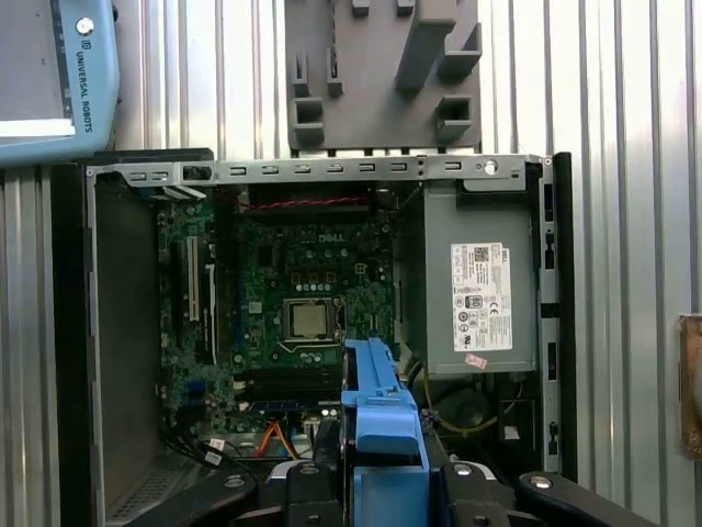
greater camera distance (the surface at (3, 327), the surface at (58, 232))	The surface at (3, 327)
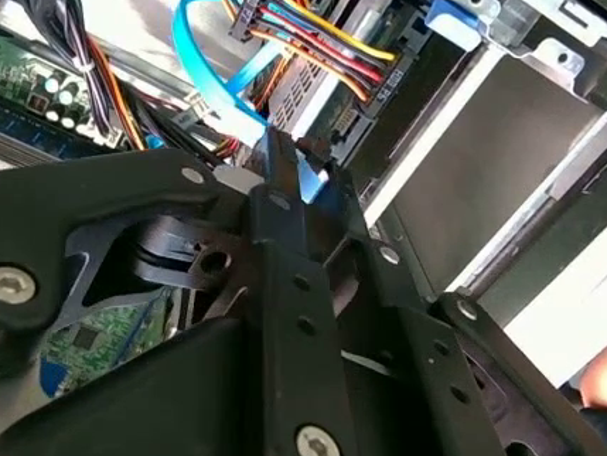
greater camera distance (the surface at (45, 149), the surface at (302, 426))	The surface at (45, 149)
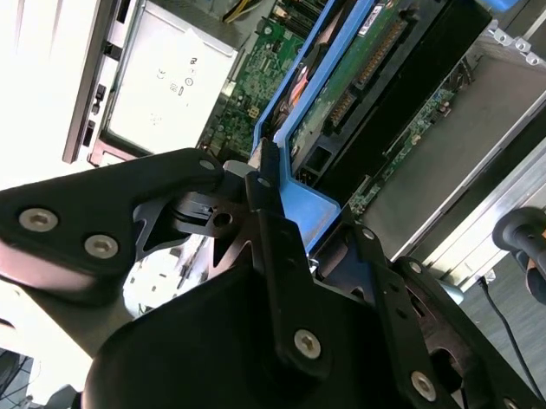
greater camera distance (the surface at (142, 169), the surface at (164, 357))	The surface at (142, 169)
